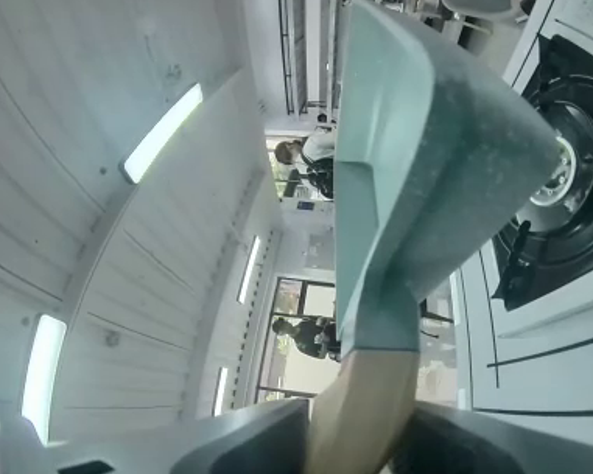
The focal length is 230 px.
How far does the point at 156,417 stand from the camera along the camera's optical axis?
78.38 inches

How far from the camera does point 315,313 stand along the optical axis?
4.842m

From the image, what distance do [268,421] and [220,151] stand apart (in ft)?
11.598

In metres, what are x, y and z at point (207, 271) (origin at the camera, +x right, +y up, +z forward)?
(-1.225, -0.439, 3.210)

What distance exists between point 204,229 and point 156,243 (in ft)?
2.778

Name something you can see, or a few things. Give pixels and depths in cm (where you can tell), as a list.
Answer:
- frying pan [419,157]: 6.6 cm
- wooden handle [354,434]: 5.8 cm
- burner [567,170]

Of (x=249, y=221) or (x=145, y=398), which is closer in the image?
(x=145, y=398)

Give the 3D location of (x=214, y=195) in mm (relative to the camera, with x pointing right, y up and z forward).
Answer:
(-1109, 576, 3229)

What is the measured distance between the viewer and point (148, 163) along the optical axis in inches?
66.78

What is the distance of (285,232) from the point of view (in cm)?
539.3

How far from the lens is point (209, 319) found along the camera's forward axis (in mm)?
3017

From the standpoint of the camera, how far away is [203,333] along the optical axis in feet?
9.550

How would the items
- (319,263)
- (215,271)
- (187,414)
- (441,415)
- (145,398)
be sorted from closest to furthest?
(441,415) < (145,398) < (187,414) < (215,271) < (319,263)

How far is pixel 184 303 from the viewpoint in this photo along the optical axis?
270.6 centimetres

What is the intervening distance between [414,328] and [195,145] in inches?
121.96

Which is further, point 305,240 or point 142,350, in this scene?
point 305,240

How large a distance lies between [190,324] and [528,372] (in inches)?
126.64

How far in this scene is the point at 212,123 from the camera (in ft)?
9.571
